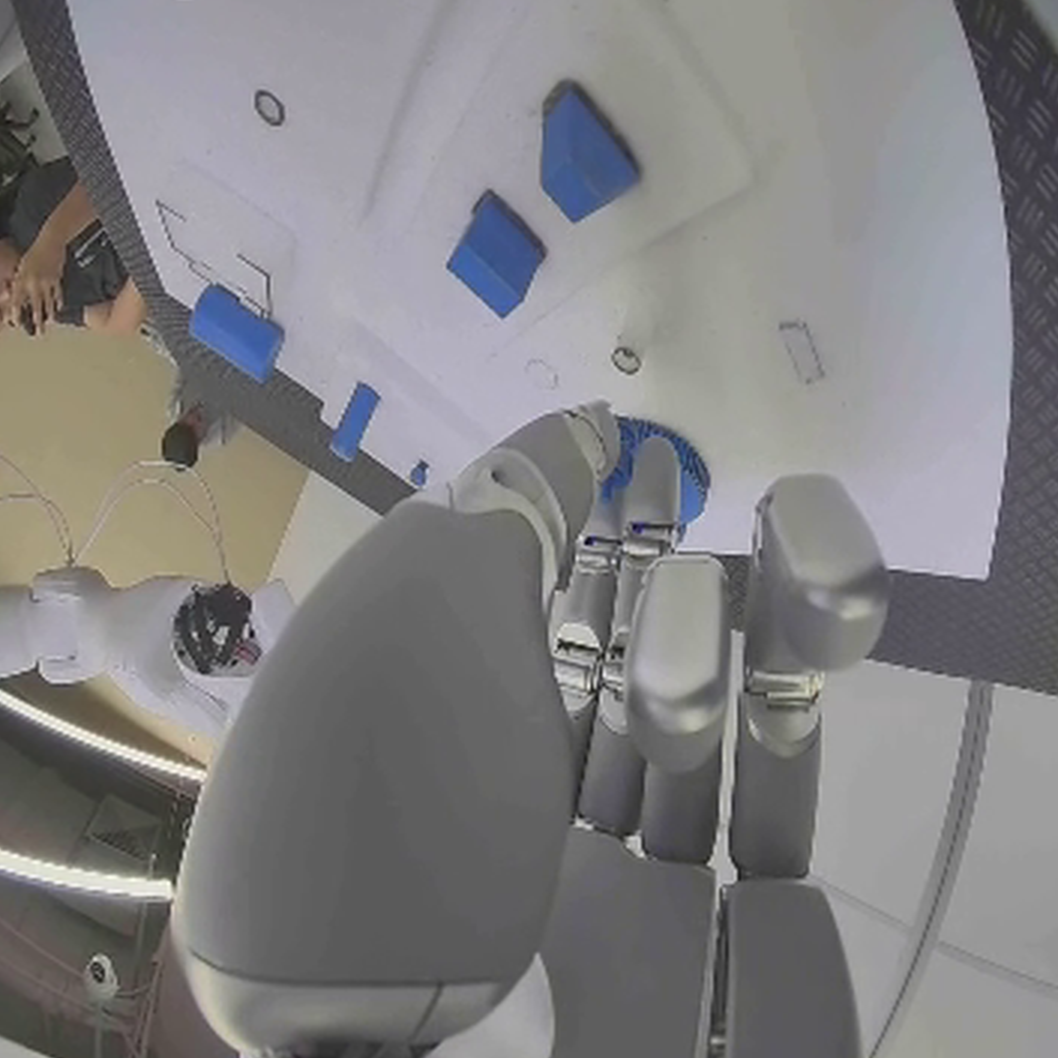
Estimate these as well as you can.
<question>Is the width of the blue block seen at (496,253) above 1 cm?</question>
<answer>yes</answer>
<question>Give the depth of the blue block seen at (496,253) relative to the camera. (in centimetres)</question>
<answer>9.7 cm</answer>
